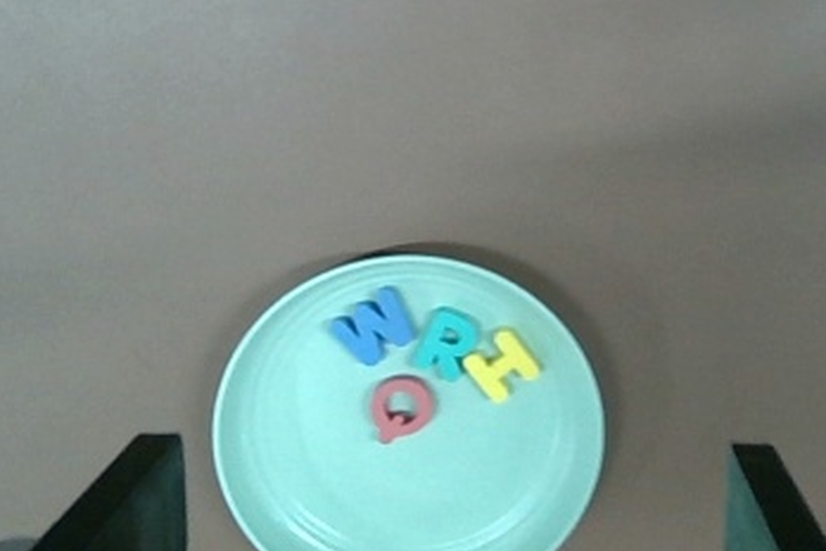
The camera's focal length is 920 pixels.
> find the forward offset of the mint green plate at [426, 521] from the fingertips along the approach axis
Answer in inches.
Approximately 12.8in.
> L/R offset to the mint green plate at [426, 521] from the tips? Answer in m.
Probably 0.039m to the left.
